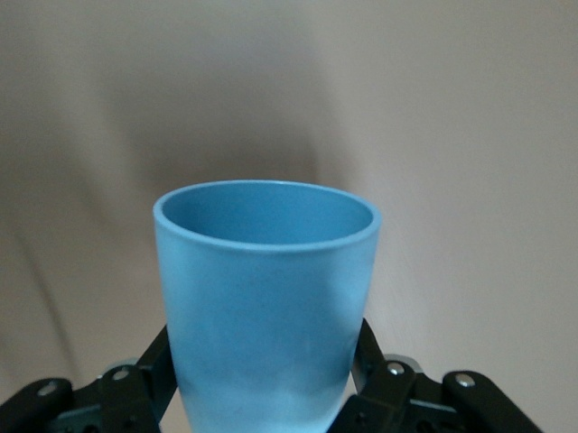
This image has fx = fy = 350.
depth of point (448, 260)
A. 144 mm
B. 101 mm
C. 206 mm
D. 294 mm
C.
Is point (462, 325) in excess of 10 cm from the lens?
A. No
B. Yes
B.
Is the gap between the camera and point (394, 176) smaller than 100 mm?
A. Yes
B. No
B.
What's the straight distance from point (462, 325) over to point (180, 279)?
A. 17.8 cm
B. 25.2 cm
A.
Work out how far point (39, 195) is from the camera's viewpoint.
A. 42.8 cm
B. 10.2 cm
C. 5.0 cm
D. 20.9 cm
D.
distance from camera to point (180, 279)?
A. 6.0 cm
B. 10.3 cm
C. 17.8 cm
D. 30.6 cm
B.
